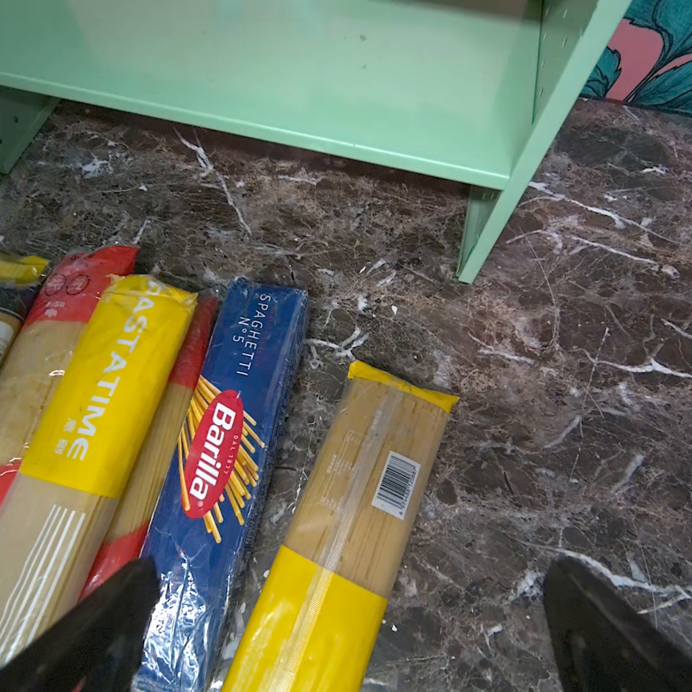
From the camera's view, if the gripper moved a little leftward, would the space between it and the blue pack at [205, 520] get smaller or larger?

smaller

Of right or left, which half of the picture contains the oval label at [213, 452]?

left

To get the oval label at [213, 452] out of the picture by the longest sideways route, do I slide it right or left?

right

